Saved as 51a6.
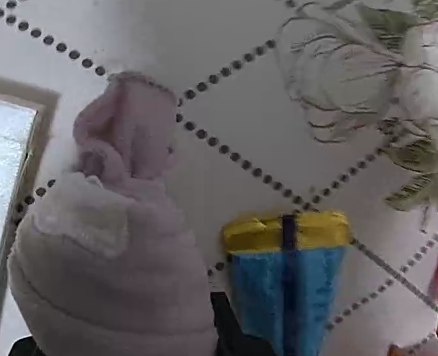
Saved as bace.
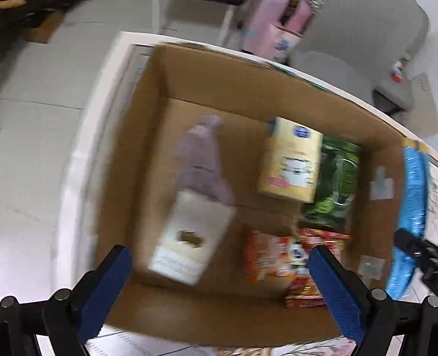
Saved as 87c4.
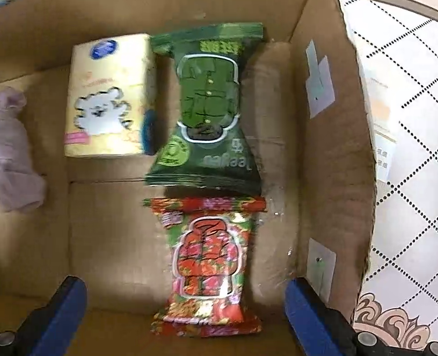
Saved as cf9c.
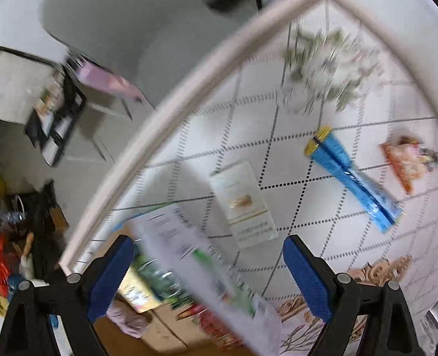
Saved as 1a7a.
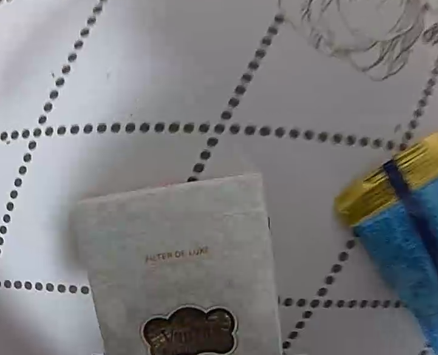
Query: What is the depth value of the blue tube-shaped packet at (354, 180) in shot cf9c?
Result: 20.6 cm or so.
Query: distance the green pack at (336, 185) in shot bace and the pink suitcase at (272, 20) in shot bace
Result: I get 82.8 cm.
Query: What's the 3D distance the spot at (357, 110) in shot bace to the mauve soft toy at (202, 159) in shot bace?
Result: Best guess: 18.5 cm.
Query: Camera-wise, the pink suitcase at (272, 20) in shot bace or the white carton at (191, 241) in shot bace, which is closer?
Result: Looks like the white carton.
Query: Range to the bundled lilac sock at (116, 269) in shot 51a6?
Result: Maybe 8.0 cm.
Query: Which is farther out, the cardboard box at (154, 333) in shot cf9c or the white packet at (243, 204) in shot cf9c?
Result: The cardboard box is more distant.
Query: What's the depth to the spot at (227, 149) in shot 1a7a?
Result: Its depth is about 10.8 cm.
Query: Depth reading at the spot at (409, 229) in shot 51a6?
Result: About 15.8 cm.
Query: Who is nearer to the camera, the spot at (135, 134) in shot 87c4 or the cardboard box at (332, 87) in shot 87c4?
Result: The cardboard box at (332, 87) in shot 87c4, I think.
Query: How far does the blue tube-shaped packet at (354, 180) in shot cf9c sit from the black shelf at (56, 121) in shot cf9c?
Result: Roughly 108.5 cm in a straight line.
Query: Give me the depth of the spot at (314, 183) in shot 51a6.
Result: Roughly 14.1 cm from the viewpoint.
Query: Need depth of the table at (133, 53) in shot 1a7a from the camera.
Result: I'd estimate 10.7 cm.
